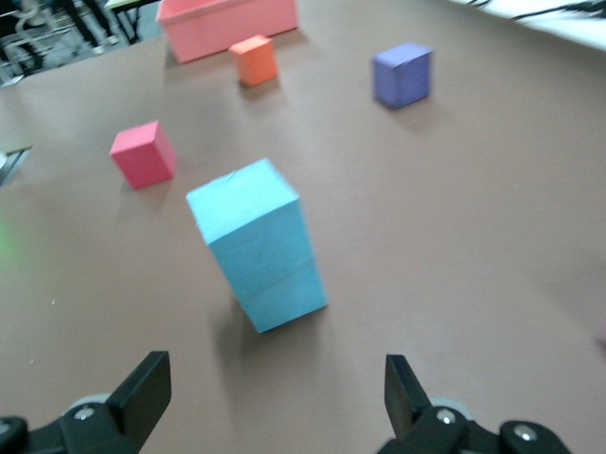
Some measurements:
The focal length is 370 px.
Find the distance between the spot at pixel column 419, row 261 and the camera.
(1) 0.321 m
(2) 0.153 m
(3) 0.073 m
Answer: 1
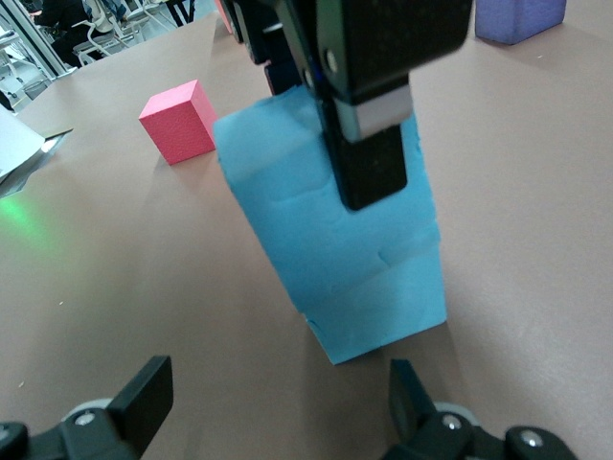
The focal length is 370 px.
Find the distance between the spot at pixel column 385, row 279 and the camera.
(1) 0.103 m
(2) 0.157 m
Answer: 2
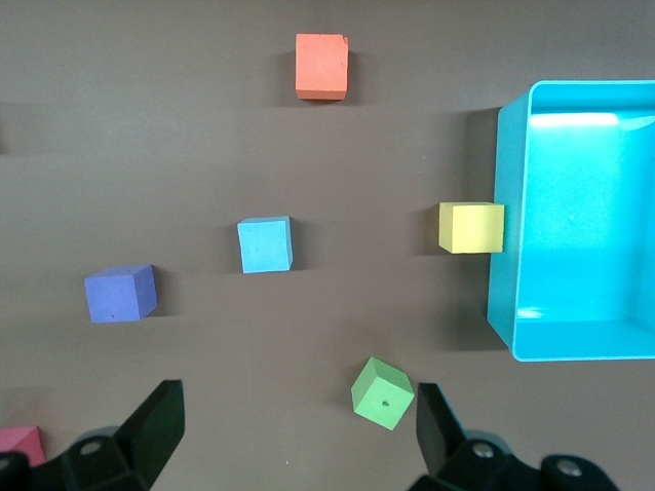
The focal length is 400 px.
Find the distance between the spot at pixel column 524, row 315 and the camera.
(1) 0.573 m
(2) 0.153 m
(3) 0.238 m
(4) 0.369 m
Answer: 1
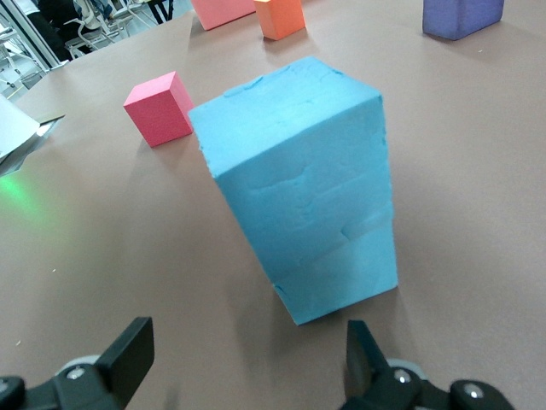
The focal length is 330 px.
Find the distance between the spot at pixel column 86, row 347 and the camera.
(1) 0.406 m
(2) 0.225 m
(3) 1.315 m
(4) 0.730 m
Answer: 2
